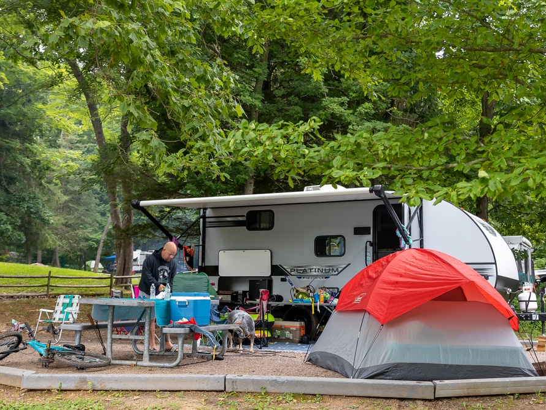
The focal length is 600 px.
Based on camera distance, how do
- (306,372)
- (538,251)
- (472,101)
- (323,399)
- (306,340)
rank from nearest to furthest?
1. (323,399)
2. (306,372)
3. (306,340)
4. (472,101)
5. (538,251)

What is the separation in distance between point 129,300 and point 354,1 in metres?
4.33

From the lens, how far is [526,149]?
547 centimetres

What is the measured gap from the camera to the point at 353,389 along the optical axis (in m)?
5.86

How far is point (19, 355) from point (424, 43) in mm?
6221

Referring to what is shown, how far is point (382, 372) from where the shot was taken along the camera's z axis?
6.34 meters

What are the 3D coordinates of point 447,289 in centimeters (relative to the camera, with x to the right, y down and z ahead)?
(187, 91, 649)

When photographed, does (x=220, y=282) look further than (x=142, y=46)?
Yes

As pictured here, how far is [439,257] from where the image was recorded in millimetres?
6839

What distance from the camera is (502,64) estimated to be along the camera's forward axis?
643cm

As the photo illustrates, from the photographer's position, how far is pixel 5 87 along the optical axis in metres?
33.1

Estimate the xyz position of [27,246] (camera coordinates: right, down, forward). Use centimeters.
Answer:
(-1474, 251, 3608)

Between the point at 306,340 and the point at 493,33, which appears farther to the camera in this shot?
the point at 306,340

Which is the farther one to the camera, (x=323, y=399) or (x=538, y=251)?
(x=538, y=251)

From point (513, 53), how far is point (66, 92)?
16.8m

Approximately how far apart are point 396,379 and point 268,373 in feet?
4.55

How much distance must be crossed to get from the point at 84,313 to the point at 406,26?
1107cm

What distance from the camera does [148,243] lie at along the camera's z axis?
61.4 meters

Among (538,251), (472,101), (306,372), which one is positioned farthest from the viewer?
(538,251)

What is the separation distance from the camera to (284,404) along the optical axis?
5.50 metres

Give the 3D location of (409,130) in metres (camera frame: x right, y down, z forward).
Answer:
(1.56, -0.85, 6.91)

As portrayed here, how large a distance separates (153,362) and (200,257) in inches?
186

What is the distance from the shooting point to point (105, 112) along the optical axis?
16877mm
